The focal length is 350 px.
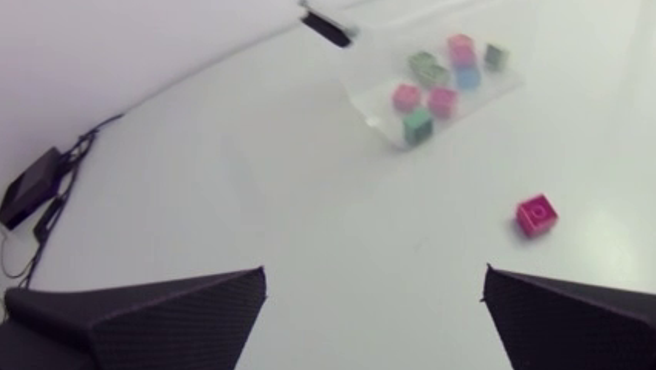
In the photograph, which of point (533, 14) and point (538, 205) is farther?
point (533, 14)

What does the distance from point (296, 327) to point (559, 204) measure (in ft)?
0.971

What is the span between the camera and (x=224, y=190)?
453 millimetres

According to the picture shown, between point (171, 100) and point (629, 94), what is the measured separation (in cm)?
82.3

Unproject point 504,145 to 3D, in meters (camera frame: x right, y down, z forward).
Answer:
(0.207, -0.047, 0.373)

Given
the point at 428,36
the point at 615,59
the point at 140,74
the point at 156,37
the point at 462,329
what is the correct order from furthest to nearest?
the point at 140,74 → the point at 156,37 → the point at 615,59 → the point at 428,36 → the point at 462,329

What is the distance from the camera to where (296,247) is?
0.367 meters

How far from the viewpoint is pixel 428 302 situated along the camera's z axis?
0.292m

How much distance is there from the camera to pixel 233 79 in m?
0.634

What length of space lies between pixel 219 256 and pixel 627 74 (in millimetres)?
654

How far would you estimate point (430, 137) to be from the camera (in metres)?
0.408

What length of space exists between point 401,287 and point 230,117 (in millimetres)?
391

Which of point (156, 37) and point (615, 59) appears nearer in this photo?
point (615, 59)

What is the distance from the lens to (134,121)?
0.665 metres

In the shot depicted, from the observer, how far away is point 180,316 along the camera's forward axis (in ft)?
0.229

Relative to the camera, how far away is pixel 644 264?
233 mm

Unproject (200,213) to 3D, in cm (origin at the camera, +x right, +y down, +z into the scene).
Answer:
(-16.9, 3.7, 43.9)

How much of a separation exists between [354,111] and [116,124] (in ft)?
1.885

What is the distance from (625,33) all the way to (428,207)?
57.9cm

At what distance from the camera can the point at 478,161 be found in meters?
0.369

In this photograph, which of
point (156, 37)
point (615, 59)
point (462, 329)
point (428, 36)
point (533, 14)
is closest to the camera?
point (462, 329)

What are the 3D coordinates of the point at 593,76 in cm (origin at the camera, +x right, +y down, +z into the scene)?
(40.0, -17.0, 40.1)

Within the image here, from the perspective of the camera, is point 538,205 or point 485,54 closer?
point 538,205
